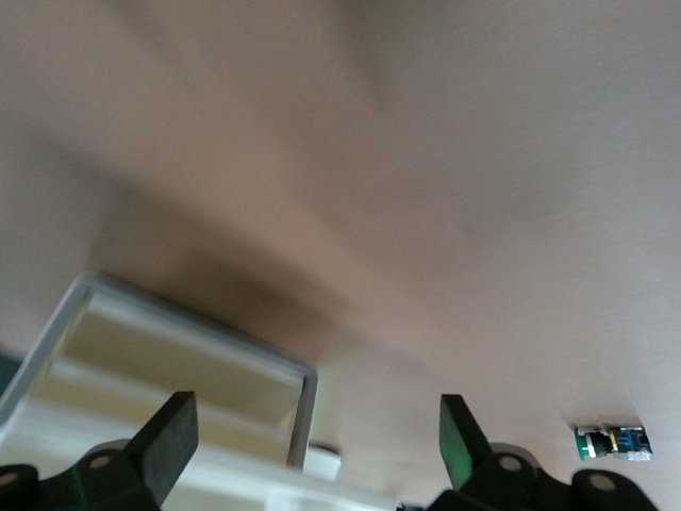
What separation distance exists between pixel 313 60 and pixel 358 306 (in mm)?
228

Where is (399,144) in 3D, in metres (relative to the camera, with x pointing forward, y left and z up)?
(0.222, -0.030, 0.062)

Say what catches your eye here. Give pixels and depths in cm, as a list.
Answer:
- drawer [160,352]: 43.3 cm

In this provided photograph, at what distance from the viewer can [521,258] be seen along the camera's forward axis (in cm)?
27.9

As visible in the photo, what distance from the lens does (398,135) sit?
0.22 meters

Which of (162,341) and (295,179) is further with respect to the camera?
(162,341)

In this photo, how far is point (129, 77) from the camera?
21.7 cm

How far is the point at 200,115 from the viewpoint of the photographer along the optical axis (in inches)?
9.04

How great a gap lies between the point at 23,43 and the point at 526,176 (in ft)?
0.90

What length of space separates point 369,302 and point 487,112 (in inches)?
8.06

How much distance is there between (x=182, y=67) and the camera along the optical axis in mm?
207

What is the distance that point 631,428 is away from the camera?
1.624 feet

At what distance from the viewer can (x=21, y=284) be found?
47.2 cm

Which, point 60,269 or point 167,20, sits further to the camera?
point 60,269

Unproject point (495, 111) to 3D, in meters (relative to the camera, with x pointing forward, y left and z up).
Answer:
(0.197, -0.073, 0.071)

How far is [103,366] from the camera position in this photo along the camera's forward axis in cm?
38.3

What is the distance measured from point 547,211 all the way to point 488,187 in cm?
4.0
